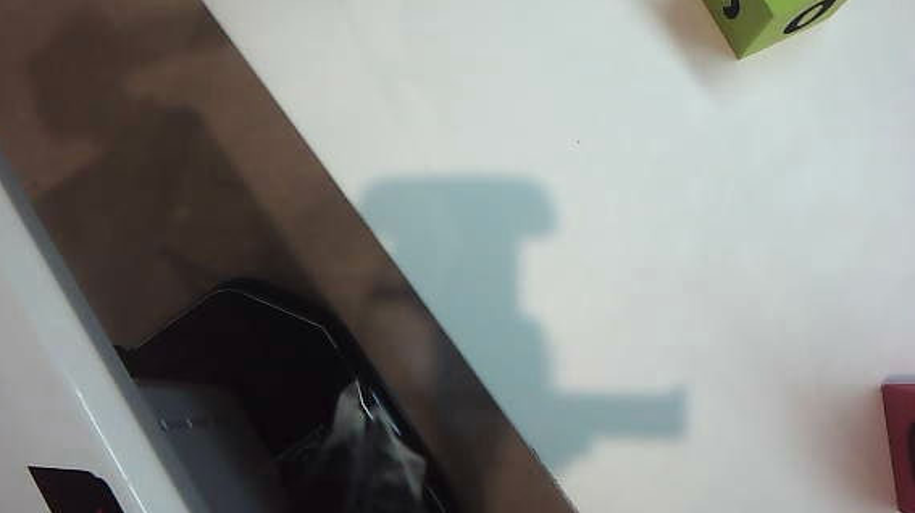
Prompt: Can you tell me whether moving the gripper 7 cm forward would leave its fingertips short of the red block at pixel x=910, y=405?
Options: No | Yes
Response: Yes

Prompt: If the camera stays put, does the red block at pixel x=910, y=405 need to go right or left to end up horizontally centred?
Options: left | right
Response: left

